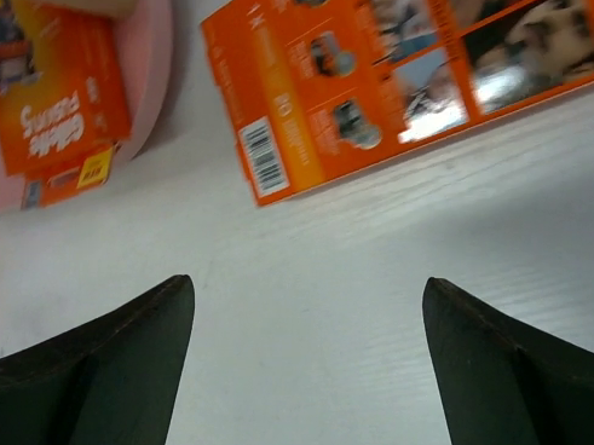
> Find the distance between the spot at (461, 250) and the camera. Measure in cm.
20.7 cm
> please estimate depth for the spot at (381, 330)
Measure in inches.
9.3 in
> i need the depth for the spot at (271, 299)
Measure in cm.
27.3 cm
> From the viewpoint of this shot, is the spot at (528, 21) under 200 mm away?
yes
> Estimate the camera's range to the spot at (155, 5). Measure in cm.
25.3 cm
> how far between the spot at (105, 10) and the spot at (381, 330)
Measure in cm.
21.7 cm
